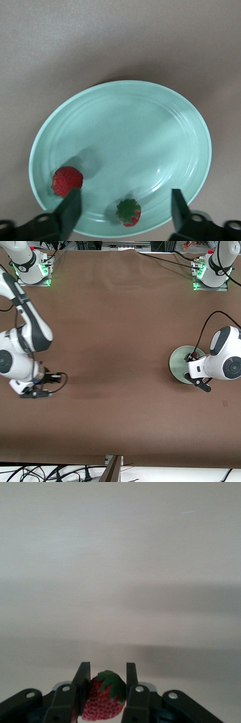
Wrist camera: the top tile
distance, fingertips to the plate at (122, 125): 0.078m
